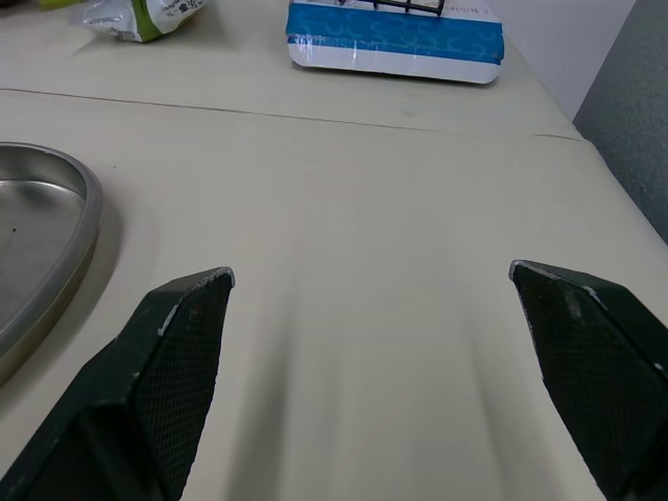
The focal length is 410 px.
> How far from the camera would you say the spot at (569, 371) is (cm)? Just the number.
7.8
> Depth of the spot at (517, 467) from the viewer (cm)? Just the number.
13.0
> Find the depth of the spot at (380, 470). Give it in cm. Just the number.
12.7
